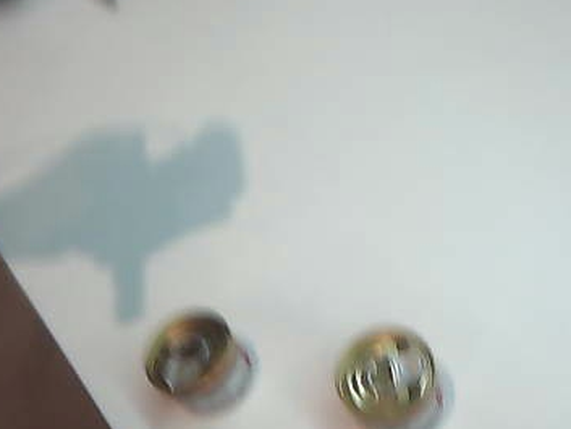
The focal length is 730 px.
How far does the camera sit from the spot at column 309, row 225? A rough figure will do. Reply in plain English.
=> Approximately 500 millimeters.
Quick one: depth of the spot at column 444, row 366? A rough figure will do. Reply in plain English.
=> About 409 millimeters from the camera.
Depth to the spot at column 309, row 300, please. A rough figure will do. Reply in plain English.
=> I'd say 462 millimeters.
Is the spot at column 112, row 285 nearer than 200 millimeters to the camera or not?
=> nope
